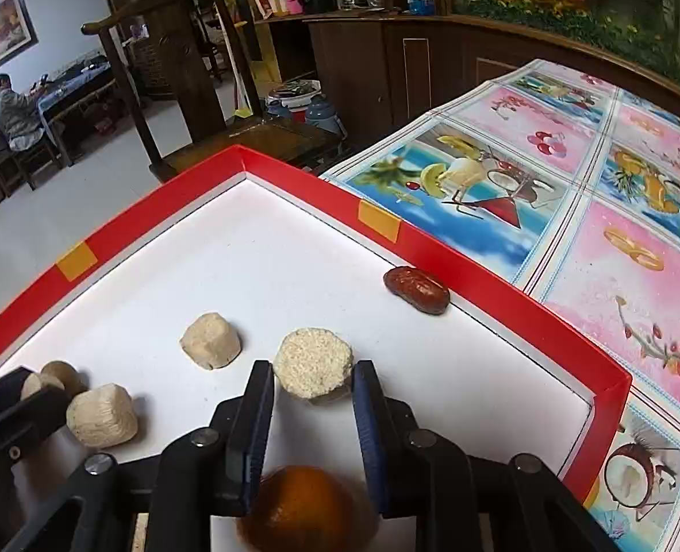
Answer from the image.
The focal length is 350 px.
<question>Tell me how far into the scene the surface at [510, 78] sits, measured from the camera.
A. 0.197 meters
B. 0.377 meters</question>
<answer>B. 0.377 meters</answer>
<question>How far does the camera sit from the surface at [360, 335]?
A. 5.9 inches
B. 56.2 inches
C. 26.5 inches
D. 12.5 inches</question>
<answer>A. 5.9 inches</answer>
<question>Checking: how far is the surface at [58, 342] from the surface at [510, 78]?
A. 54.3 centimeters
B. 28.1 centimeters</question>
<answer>A. 54.3 centimeters</answer>
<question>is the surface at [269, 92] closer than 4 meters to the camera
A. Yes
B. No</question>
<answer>A. Yes</answer>
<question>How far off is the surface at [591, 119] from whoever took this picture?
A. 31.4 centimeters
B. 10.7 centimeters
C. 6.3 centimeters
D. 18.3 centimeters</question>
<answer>A. 31.4 centimeters</answer>
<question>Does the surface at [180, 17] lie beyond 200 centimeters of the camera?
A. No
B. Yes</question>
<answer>A. No</answer>
